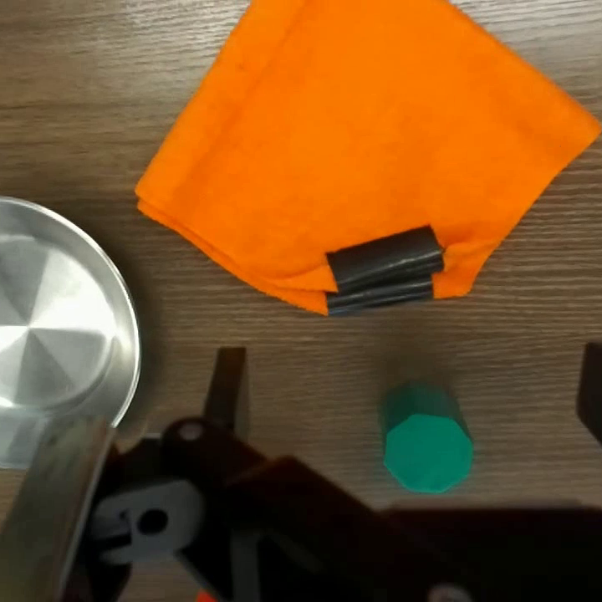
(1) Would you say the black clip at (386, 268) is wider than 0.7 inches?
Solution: Yes
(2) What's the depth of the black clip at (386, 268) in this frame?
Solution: Approximately 11.0 inches
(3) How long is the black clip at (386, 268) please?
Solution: Approximately 2.0 inches
